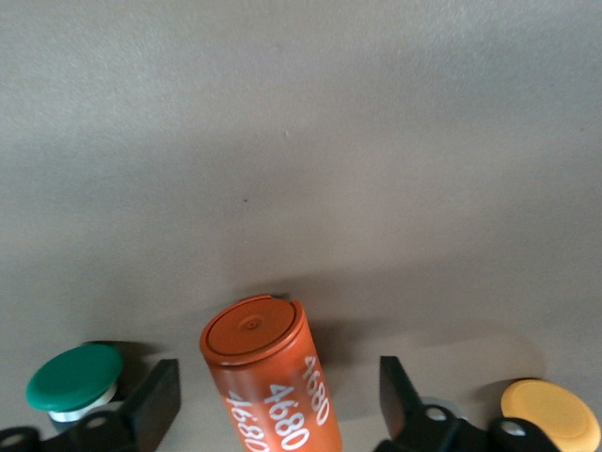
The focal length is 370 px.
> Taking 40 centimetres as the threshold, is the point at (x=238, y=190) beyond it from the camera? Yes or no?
No
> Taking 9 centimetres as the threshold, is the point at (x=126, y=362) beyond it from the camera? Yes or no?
Yes
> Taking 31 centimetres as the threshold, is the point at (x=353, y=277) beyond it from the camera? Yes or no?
No
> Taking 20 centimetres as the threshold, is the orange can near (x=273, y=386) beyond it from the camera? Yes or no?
No
